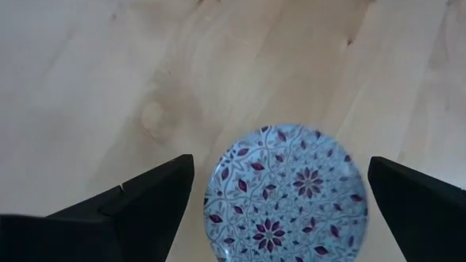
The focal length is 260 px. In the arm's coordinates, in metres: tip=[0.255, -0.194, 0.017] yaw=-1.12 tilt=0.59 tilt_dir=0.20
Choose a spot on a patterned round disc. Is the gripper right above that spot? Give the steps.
Patterned round disc: pixel (286, 194)
Where the gripper would land: (280, 166)
Gap right in the image ≈ -0.001 m
Gap up in the image ≈ -0.012 m
Image right, in the arm's axes = (cos(yaw), sin(yaw)) = (cos(-1.12), sin(-1.12)) = (0.436, -0.900)
Image up, in the arm's axes = (-sin(yaw), cos(yaw)) = (0.900, 0.436)
Move = gap right × image right + gap up × image up = -0.001 × (0.436, -0.900) + (-0.012) × (0.900, 0.436) = (-0.011, -0.004) m
New position = tip + move = (0.255, -0.194) + (-0.011, -0.004) = (0.244, -0.198) m
Distance to move = √((-0.011)² + (-0.004)²) = 0.012 m
Lined up (within 0.02 m)? 0.012 < 0.02, so yes
